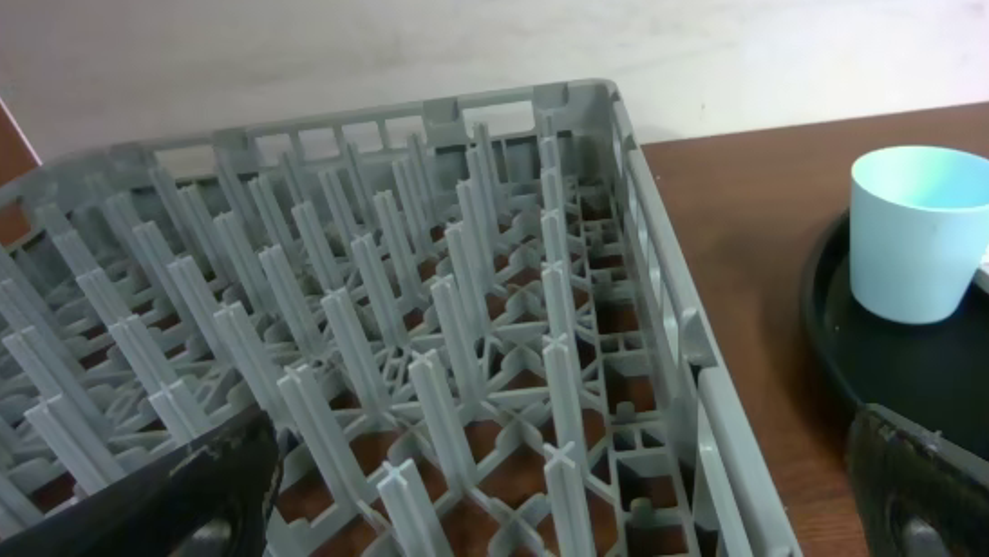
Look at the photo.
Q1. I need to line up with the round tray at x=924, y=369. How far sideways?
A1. right: 19.1 cm

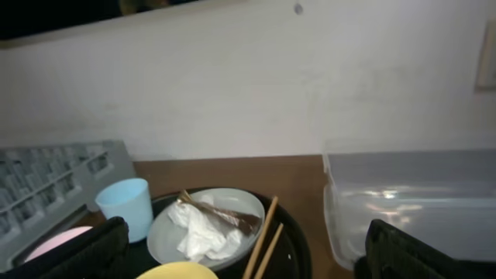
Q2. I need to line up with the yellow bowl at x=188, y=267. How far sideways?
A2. left: 6.7 cm

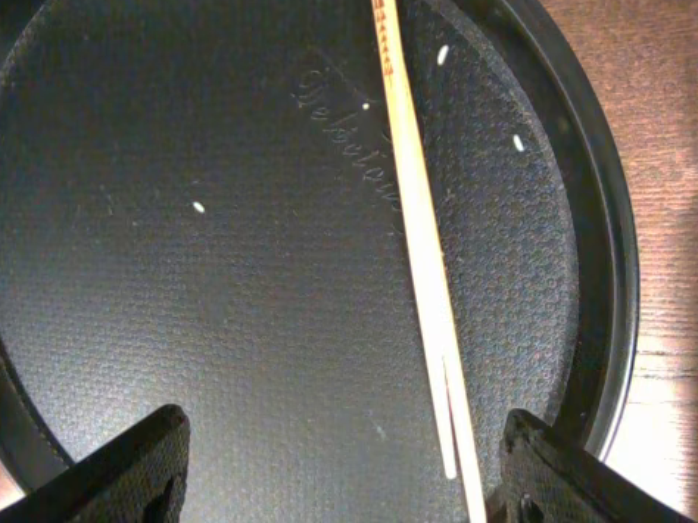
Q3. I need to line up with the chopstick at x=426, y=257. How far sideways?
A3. right: 3.3 cm

